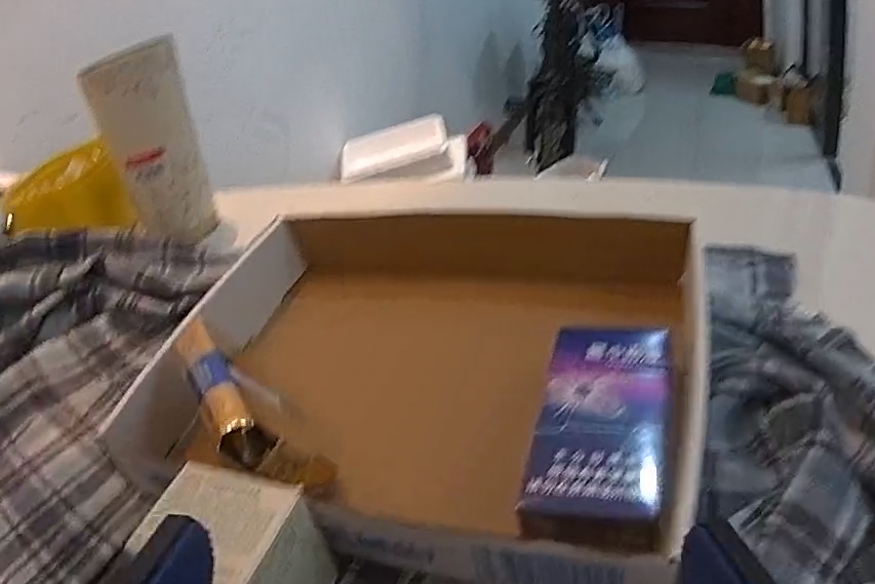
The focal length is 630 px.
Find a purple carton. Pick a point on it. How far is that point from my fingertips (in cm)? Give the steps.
Where the fingertips would meet: pixel (445, 523), depth ≈ 12.9 cm
Purple carton: pixel (594, 476), depth ≈ 21.5 cm
Ahead = object depth − fingertip depth = 21.5 − 12.9 = 8.6 cm
Right of the fingertips ≈ 5.3 cm
Down from the fingertips ≈ 0.8 cm
Total distance = √(ahead² + right² + down²) = √(8.6² + 5.3² + 0.8²) = 10.1 cm
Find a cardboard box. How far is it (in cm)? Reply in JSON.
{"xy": [405, 333], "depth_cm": 32.8}
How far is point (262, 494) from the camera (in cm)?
19.8
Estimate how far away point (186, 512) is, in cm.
19.5
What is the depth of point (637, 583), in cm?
17.8
